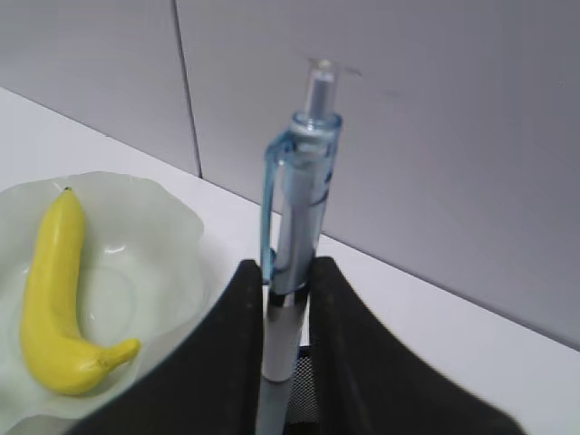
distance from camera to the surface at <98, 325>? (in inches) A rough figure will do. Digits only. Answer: 13
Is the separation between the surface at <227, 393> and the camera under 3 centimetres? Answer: no
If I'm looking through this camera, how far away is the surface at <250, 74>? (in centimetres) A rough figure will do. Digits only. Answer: 36
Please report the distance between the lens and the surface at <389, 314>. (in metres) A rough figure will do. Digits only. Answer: 0.33
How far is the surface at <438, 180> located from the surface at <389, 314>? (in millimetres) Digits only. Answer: 106
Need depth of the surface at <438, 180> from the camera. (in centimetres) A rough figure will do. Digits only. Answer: 31
